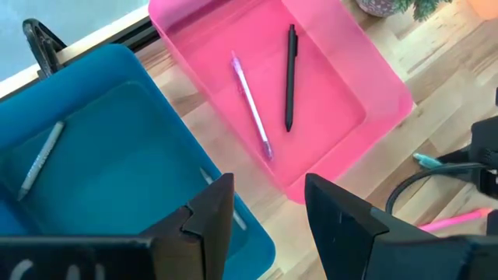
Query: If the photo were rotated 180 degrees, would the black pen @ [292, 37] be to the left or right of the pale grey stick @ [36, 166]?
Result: left
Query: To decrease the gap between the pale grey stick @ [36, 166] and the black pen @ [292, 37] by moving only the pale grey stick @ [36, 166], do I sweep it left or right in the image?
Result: right
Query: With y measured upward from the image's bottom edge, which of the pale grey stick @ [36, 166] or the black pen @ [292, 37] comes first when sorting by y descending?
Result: the black pen
